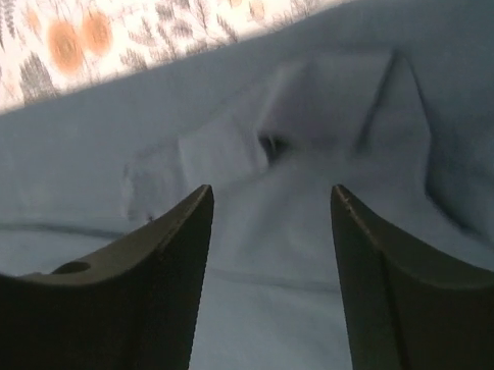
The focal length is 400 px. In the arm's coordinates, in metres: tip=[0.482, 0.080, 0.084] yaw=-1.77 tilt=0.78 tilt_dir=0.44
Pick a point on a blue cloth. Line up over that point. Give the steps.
Blue cloth: at (441, 96)
Going straight down, the gripper lands at: (339, 149)
Error right in the picture ≈ 0.045 m
Error up in the picture ≈ 0.030 m
Picture right, in the arm's axes = (cos(yaw), sin(yaw)) = (cos(-1.77), sin(-1.77)) = (-0.198, -0.980)
Picture up, in the arm's axes = (-sin(yaw), cos(yaw)) = (0.980, -0.198)
Move = error right × picture right + error up × picture up = 0.045 × (-0.198, -0.980) + 0.030 × (0.980, -0.198) = (0.020, -0.050) m
Goal = tip + move = (0.482, 0.080) + (0.020, -0.050) = (0.502, 0.030) m
Distance to move = √(0.020² + (-0.050)²) = 0.054 m
Lined up to begin with (within 0.02 m)? 0.054 ≥ 0.02, so no
